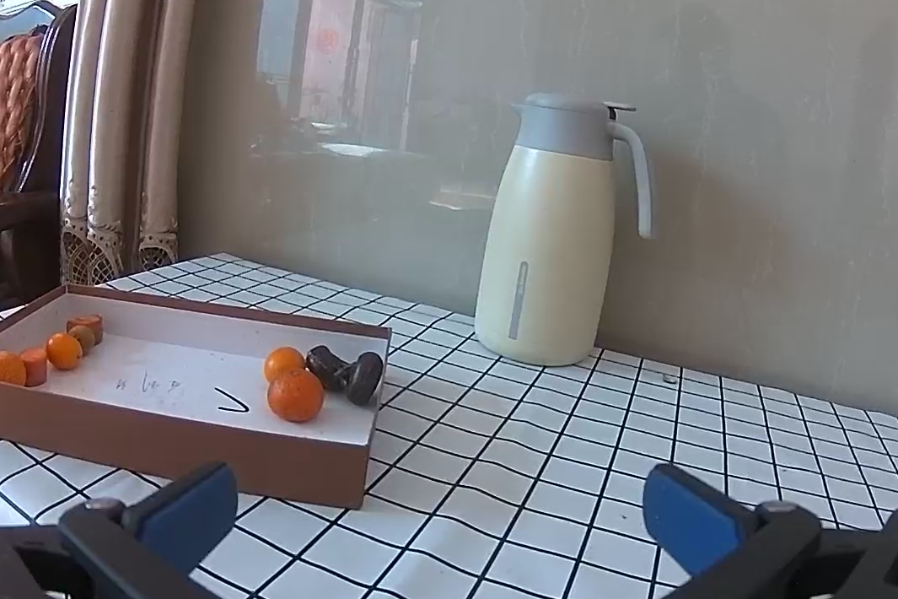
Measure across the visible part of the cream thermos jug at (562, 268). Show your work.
True span ≈ 27.7 cm
Endpoints: (542, 365), (598, 101)
Apparent span = √((598 - 542)² + (365 - 101)²) = 270 px
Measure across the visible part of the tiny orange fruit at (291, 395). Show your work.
True span ≈ 4.3 cm
Endpoints: (267, 395), (324, 395)
Apparent span = 324 - 267 = 57 px
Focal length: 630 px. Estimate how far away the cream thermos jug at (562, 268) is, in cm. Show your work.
Distance = focal length × true span / apparent span = 630 × 27.7 / 270 = 64.6 cm
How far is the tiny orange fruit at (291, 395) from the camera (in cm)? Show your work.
Distance = focal length × true span / apparent span = 630 × 4.3 / 57 = 47.5 cm
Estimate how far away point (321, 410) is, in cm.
49.5
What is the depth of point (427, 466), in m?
0.44
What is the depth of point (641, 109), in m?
0.68
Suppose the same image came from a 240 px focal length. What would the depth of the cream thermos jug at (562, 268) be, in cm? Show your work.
Distance = focal length × true span / apparent span = 240 × 27.7 / 270 = 24.6 cm
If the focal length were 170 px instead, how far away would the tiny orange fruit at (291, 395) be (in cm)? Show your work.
Distance = focal length × true span / apparent span = 170 × 4.3 / 57 = 12.8 cm
